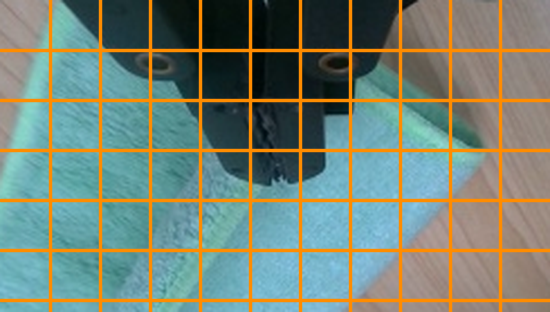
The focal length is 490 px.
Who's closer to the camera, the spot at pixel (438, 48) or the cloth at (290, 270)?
spot at pixel (438, 48)
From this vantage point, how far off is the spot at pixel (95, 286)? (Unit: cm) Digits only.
20.8
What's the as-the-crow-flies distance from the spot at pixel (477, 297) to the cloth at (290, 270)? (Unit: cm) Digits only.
8.3
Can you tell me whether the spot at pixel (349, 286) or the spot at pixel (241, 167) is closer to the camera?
spot at pixel (241, 167)
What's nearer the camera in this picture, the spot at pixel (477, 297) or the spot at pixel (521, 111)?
spot at pixel (521, 111)
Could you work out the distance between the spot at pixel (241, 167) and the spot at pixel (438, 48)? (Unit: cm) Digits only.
9.0
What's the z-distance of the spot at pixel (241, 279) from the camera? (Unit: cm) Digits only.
19.7
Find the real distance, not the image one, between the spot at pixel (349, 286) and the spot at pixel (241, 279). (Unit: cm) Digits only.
4.4
